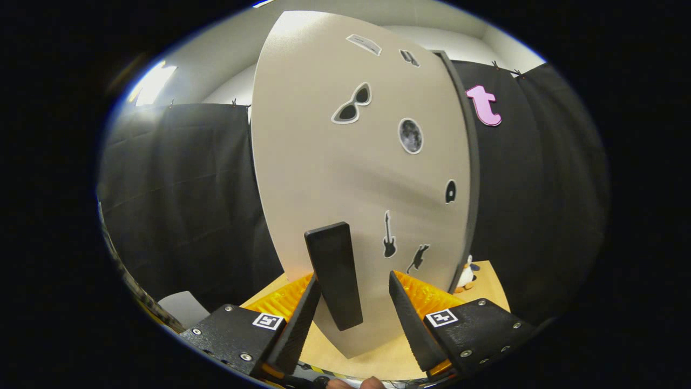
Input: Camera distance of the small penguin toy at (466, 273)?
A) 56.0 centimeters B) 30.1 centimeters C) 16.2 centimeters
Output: A
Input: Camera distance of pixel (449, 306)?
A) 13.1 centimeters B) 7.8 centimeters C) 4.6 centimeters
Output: B
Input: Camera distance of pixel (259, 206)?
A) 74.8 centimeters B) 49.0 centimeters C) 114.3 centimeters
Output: C
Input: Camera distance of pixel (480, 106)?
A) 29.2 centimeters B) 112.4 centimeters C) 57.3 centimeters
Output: C
